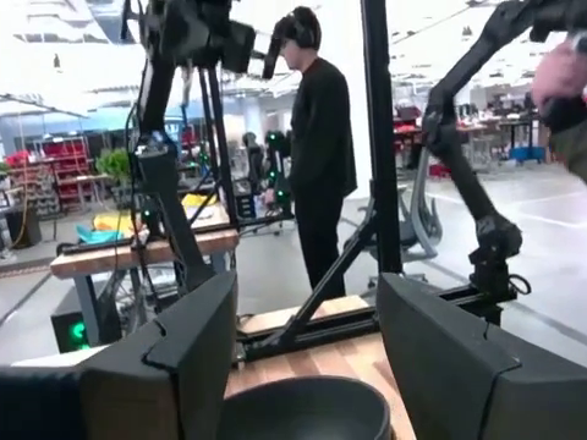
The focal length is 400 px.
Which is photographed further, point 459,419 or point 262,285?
point 262,285

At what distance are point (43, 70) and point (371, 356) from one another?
18.046ft

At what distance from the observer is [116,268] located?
5.373ft

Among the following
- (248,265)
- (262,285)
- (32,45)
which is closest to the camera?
(262,285)

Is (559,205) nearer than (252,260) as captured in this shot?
No

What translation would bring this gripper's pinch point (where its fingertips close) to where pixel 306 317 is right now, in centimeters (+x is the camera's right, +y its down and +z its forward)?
(1.7, 16.3, 63.6)

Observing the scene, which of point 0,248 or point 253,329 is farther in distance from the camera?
point 0,248

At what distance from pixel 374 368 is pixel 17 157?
567.3 cm

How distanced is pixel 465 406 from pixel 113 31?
5.360 metres

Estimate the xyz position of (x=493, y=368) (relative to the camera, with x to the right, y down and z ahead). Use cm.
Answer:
(3.1, 2.3, 6.1)

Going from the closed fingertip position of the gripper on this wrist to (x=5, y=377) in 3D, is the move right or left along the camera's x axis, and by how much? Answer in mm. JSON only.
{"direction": "left", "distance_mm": 31}

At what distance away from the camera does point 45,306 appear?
3465 mm

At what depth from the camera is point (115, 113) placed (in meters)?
5.184

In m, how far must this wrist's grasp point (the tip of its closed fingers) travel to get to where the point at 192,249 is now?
0.622

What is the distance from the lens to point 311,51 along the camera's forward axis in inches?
76.09

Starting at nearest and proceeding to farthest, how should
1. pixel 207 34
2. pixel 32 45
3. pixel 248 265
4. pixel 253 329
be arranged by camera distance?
pixel 207 34 → pixel 253 329 → pixel 248 265 → pixel 32 45

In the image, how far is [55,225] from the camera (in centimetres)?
514.6

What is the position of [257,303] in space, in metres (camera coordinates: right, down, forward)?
(-0.285, 0.652, 3.073)

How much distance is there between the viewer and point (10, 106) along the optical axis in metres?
4.783

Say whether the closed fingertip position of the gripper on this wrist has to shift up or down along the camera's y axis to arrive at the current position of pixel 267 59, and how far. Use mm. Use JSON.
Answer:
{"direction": "up", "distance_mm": 225}

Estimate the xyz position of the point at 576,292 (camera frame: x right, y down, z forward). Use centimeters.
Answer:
(193.0, 49.8, 275.5)

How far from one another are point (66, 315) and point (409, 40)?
4981mm

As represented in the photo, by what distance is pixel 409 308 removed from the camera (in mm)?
87

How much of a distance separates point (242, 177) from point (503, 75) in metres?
4.417

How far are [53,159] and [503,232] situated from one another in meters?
5.563

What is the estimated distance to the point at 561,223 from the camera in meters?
4.311

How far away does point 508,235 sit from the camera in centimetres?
80.1
